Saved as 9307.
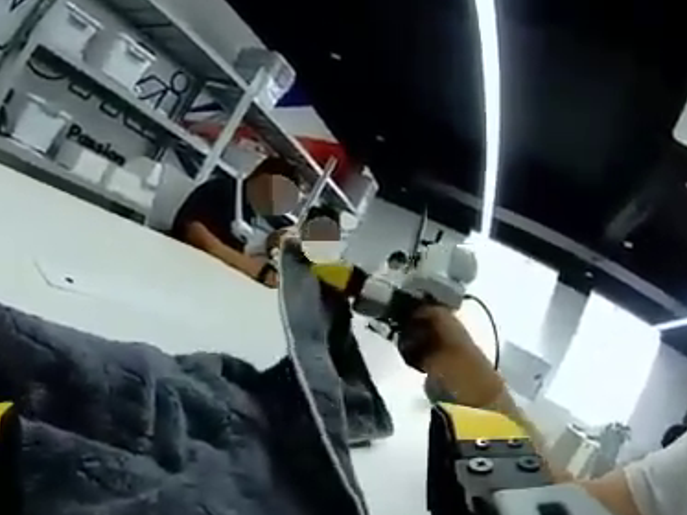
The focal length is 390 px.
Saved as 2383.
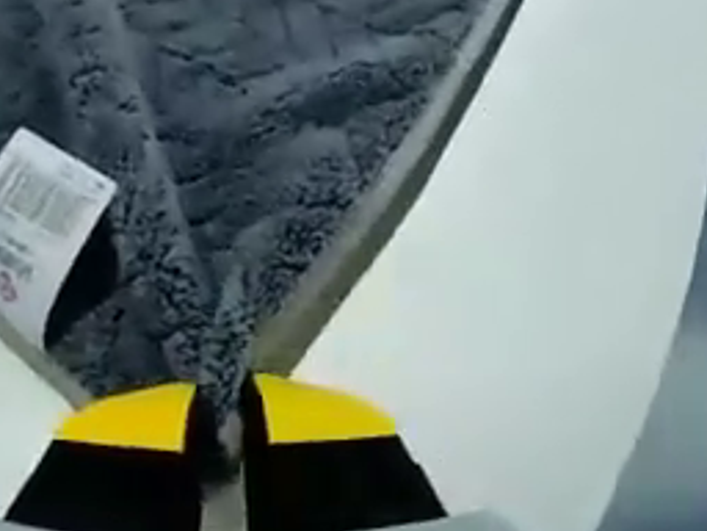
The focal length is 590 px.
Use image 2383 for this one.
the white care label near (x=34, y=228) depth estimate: 129 millimeters
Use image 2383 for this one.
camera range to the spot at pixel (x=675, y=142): 184 millimeters
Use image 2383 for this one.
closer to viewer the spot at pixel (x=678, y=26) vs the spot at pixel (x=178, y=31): the spot at pixel (x=178, y=31)
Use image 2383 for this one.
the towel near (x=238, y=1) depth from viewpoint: 182 millimeters
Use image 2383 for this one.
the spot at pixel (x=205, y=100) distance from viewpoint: 162 millimeters
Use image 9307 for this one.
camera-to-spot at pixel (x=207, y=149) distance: 2512 millimeters
